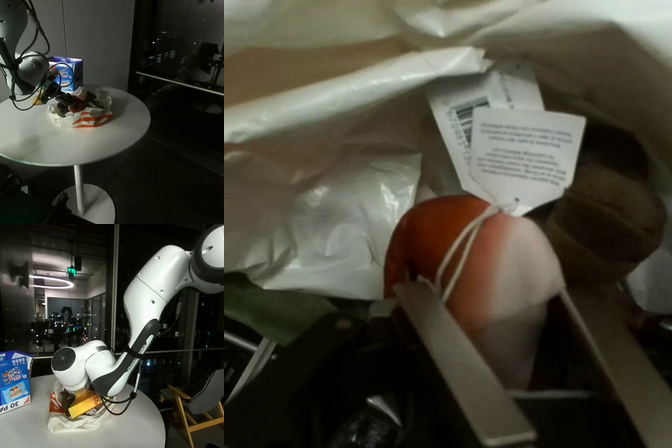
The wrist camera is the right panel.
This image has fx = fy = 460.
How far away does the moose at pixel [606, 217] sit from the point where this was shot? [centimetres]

13.2 cm

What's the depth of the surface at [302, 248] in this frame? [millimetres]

193 mm

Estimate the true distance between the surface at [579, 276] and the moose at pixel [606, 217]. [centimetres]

2.0 cm

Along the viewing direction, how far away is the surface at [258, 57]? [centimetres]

12.8 cm

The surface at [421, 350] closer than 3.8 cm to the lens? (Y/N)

N

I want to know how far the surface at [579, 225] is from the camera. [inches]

5.3 in

